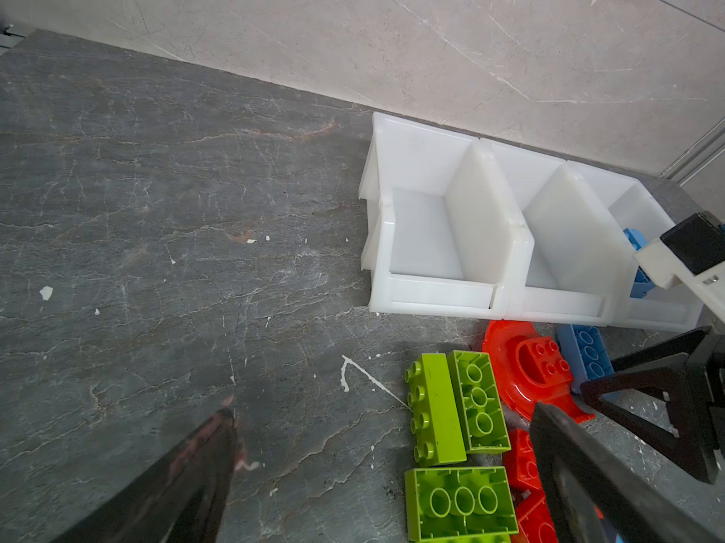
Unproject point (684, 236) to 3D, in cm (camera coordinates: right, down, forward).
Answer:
(21.1, -2.1, 18.0)

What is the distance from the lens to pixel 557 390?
0.804ft

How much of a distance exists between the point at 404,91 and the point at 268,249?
14.07 inches

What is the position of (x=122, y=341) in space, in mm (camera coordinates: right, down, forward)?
(-155, 42, 215)

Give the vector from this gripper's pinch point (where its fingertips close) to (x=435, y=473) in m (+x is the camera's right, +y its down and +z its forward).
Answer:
(0.038, 0.068, 0.092)

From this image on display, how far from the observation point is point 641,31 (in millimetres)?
424

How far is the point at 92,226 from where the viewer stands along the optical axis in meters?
0.254

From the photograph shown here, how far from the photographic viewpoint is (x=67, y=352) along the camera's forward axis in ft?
0.672

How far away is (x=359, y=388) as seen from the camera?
22.8 cm

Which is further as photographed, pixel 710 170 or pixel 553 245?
pixel 710 170

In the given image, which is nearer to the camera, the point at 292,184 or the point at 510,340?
the point at 510,340

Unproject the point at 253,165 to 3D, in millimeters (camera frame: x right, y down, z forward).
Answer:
(-114, -107, 332)

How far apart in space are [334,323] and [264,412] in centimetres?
7.5

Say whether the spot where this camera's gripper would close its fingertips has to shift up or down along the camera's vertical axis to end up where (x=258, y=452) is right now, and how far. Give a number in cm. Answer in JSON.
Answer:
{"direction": "down", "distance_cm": 5.5}

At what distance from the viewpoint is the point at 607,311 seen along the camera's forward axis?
0.902 ft

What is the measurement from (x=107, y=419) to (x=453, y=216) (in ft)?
1.056

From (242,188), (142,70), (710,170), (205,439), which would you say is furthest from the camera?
(710,170)

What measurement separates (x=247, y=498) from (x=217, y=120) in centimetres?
34.9

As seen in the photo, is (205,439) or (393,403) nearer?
(205,439)

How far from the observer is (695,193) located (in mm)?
587

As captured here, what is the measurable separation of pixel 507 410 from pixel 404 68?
455 millimetres

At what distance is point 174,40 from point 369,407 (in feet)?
1.638

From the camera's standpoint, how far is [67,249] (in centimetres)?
24.0

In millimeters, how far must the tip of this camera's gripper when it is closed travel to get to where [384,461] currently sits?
131

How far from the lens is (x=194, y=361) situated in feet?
0.708

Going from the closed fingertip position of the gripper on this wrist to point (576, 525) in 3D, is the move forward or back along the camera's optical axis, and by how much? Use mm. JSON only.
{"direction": "back", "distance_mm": 20}

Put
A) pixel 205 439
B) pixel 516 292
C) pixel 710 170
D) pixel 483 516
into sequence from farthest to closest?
pixel 710 170 → pixel 516 292 → pixel 483 516 → pixel 205 439
